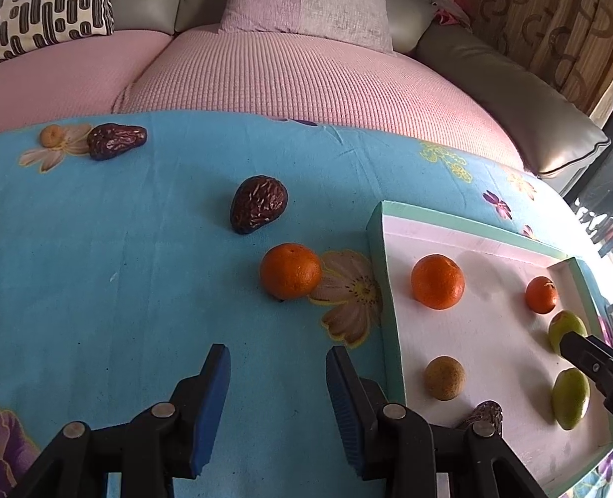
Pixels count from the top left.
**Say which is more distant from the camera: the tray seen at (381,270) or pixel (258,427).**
tray seen at (381,270)

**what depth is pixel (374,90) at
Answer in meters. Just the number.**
0.417

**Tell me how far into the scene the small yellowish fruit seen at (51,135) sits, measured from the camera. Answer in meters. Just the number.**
0.208

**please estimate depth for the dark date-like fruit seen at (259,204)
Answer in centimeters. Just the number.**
19.8

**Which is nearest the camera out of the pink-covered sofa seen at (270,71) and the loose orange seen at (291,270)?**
loose orange

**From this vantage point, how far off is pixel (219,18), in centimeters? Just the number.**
61.8

